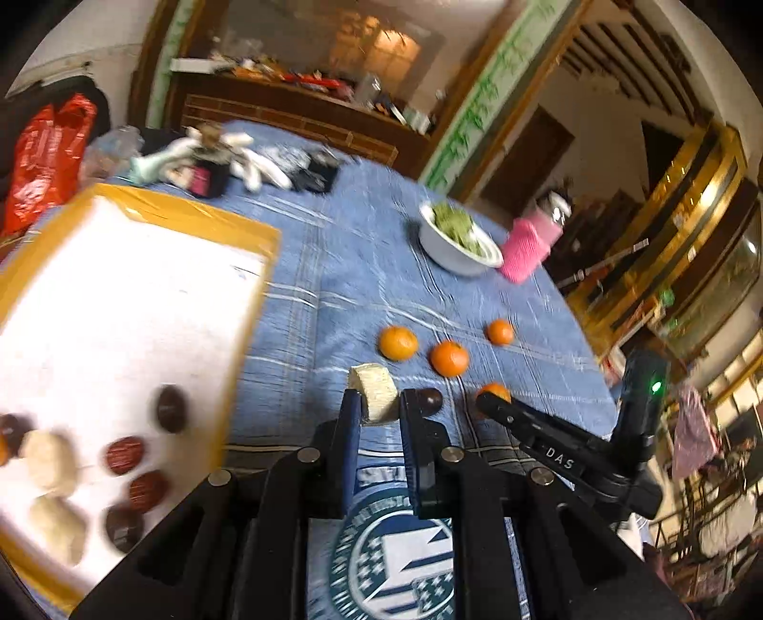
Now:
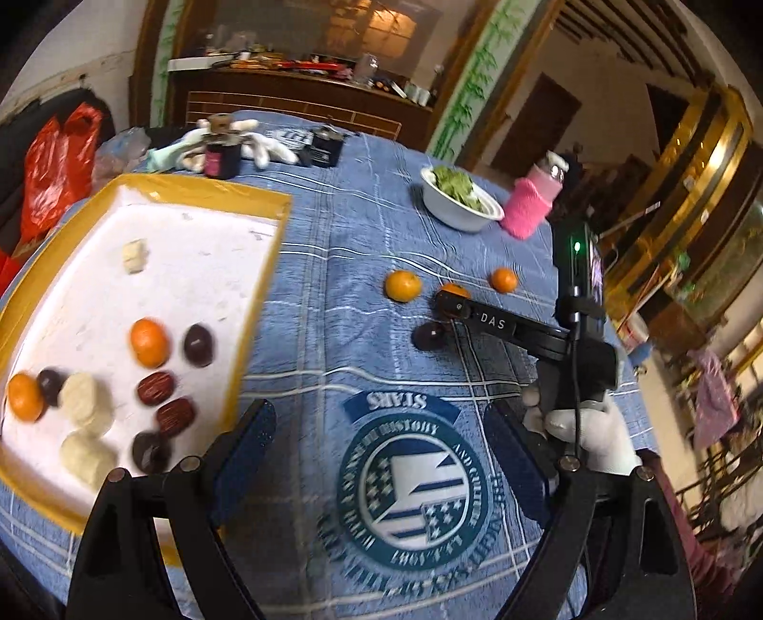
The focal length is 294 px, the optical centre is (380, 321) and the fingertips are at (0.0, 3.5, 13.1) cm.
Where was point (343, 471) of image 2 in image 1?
[333, 555]
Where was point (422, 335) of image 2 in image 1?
[417, 403]
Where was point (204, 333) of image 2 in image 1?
[177, 397]
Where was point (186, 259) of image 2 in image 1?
[162, 294]
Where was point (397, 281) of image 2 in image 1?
[393, 340]
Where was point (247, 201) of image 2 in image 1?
[233, 231]
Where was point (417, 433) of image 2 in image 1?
[409, 509]
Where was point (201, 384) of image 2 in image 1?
[175, 454]
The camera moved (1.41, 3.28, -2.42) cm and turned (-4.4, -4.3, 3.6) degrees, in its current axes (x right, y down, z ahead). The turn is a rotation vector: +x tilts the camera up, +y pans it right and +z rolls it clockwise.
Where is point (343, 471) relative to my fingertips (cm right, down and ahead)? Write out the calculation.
Match in image 1: (333, 555)
Lens distortion: too large to triangulate
Depth by eye ≈ 16.4 cm
Right of the camera ≈ -2.3 cm
Down from the camera ≈ 9.3 cm
Offset = (right, down, depth) - fingertips = (-2.3, 9.3, 16.4) - (0.0, 3.5, 13.1) = (-2.3, 5.8, 3.3) cm
Would closing now pinch that exact spot? no
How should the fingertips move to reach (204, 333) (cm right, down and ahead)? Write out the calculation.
Match in image 1: (177, 397)
Lens distortion: too large to triangulate
Depth by eye ≈ 17.2 cm
Right of the camera ≈ -11.8 cm
Down from the camera ≈ 0.8 cm
Offset = (right, down, depth) - fingertips = (-11.8, 0.8, 17.2) - (0.0, 3.5, 13.1) = (-11.8, -2.7, 4.1) cm
Would closing now pinch that exact spot? no
